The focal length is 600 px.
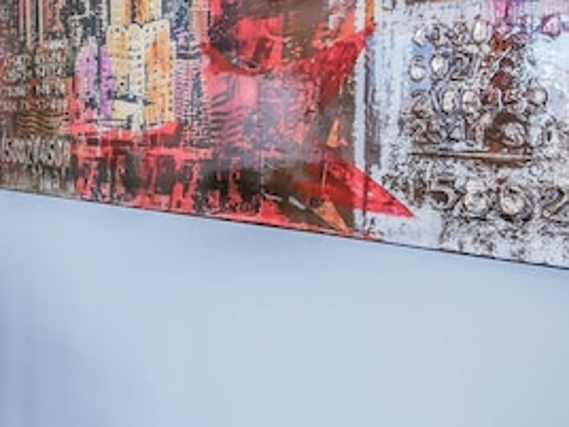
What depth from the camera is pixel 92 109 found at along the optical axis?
51.3 inches

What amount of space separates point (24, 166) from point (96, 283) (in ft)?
1.27

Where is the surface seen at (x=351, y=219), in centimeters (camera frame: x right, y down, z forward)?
(9, 1, 99)

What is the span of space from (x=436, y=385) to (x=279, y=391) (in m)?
0.28

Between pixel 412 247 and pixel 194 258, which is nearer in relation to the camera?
pixel 412 247

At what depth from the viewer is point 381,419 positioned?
1.03m

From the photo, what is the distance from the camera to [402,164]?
93 centimetres

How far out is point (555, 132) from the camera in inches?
32.8

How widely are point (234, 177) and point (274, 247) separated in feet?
0.47

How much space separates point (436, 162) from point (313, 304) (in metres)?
0.32

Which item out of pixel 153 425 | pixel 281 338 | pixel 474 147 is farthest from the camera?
pixel 153 425

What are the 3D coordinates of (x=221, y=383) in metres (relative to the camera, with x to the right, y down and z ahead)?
(-0.13, 0.33, 1.20)

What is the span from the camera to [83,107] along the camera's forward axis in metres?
1.32

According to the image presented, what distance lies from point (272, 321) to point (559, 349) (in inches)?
16.8

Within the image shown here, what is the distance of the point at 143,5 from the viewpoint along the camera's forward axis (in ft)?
3.88

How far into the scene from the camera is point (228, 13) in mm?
1066

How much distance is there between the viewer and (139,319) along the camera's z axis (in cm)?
131

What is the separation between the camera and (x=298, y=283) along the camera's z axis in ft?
3.53

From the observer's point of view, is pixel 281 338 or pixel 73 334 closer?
pixel 281 338

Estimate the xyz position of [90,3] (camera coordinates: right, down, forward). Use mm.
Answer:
(-442, -483, 1277)

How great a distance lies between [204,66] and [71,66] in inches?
16.8

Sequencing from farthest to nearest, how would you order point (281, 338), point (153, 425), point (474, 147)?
point (153, 425) → point (281, 338) → point (474, 147)
